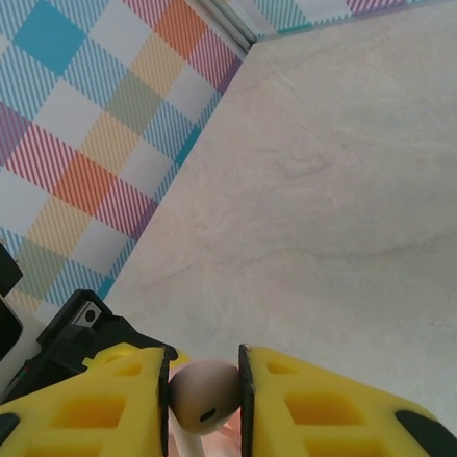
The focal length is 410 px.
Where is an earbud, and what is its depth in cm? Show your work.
Pixel: (204, 390)
Edges: (204, 361), (204, 434)
Apparent size = 434 − 361 = 73 px
Physical size ≈ 1.6 cm
Depth = focal length × physical size / apparent size = 410 × 1.6 / 73 = 9.0 cm
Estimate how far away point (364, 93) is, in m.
0.517
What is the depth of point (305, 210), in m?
0.493
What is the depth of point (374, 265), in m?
0.396
